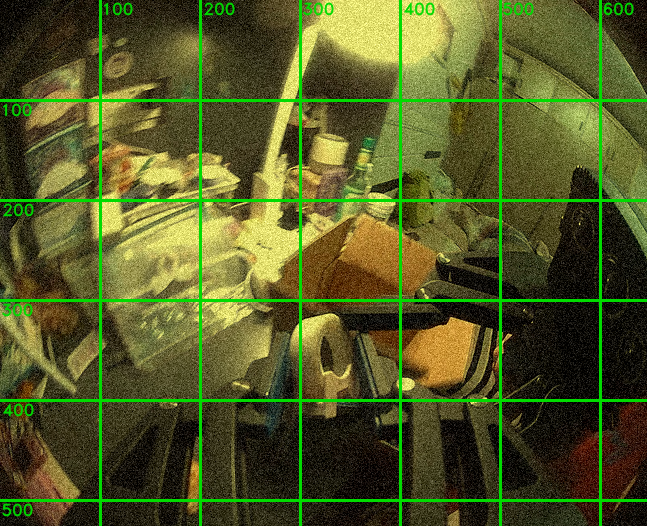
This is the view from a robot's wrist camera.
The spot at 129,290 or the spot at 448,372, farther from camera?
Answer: Looks like the spot at 129,290.
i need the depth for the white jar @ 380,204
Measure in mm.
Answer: It's 591 millimetres away.
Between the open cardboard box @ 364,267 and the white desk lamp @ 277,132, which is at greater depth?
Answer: The white desk lamp is more distant.
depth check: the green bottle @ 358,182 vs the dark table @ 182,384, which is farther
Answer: That's the green bottle.
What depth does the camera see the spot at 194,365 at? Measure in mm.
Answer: About 293 millimetres.
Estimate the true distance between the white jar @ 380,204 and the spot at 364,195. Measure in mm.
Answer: That's roughly 65 millimetres.
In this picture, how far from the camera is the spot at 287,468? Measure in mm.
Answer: 224 millimetres or so.
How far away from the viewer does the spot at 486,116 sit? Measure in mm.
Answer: 1736 millimetres, roughly.
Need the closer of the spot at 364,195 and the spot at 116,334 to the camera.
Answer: Closer: the spot at 116,334
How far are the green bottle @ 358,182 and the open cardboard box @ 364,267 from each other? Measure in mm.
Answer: Looks like 269 millimetres.
